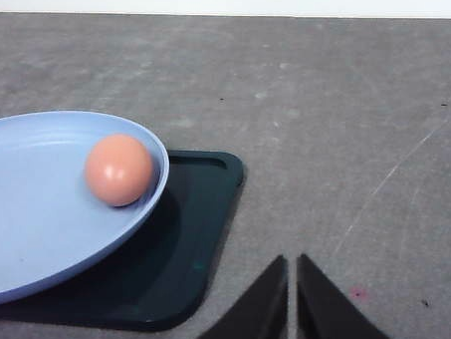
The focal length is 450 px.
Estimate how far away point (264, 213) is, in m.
0.32
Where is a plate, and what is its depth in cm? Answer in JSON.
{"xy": [37, 228], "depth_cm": 29.4}
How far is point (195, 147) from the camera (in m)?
0.39
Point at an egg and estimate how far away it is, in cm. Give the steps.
Position in the image: (118, 166)
Edge pixels: (94, 194), (142, 145)
Size in pixels = sqrt((142 - 94)^2 + (194 - 145)^2) = 69 px
Actual size ≈ 4.4 cm
Depth = focal length * actual size / size in pixels = 450 * 4.4 / 69 = 28.7 cm
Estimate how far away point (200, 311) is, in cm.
24.9
